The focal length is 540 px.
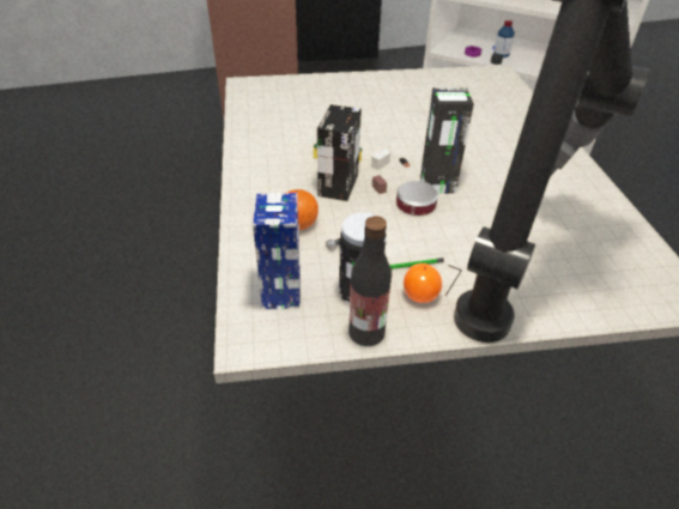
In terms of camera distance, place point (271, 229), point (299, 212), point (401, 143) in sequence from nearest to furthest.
point (271, 229) < point (299, 212) < point (401, 143)

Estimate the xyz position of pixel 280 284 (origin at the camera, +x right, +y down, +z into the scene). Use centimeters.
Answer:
(-9.5, 4.8, 86.7)

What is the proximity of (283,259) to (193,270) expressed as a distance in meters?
1.349

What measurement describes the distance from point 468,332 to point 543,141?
326 millimetres

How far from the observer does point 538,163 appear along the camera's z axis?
2.278 ft

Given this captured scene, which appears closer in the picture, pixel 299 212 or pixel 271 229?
pixel 271 229

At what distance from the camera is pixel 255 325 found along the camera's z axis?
0.884 meters

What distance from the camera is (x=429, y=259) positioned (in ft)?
3.259

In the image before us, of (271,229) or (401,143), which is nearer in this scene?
(271,229)

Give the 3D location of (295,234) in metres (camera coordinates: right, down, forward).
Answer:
(-0.066, -0.030, 0.796)

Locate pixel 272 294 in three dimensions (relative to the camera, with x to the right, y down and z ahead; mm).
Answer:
(-110, 65, 882)

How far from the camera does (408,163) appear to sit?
1.231 meters

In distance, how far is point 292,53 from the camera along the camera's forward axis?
196.6 centimetres

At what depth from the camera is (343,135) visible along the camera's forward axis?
1.027 m

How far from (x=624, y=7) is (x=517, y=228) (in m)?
0.292

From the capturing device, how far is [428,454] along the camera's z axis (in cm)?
155.7

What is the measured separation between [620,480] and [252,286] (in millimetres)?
1236

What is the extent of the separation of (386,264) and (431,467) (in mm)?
988

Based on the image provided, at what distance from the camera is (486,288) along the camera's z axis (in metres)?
0.812

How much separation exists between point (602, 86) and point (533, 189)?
20.2 centimetres

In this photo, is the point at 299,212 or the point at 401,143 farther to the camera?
the point at 401,143

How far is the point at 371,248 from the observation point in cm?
73.3

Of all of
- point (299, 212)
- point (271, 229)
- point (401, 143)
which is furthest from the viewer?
point (401, 143)
